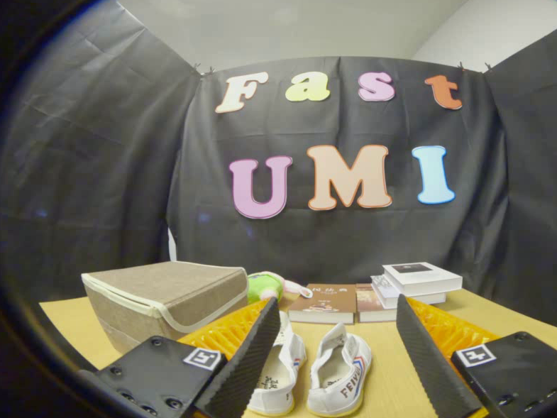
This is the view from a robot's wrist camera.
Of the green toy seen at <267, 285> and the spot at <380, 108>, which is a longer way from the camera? The spot at <380, 108>.
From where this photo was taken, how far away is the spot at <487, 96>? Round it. About 75 centimeters.
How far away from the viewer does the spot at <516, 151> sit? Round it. About 64 centimeters.
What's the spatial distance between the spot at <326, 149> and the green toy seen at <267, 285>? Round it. About 74 centimeters.
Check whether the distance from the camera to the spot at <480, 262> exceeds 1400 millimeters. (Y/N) N.
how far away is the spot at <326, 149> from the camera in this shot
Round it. About 103 centimeters.
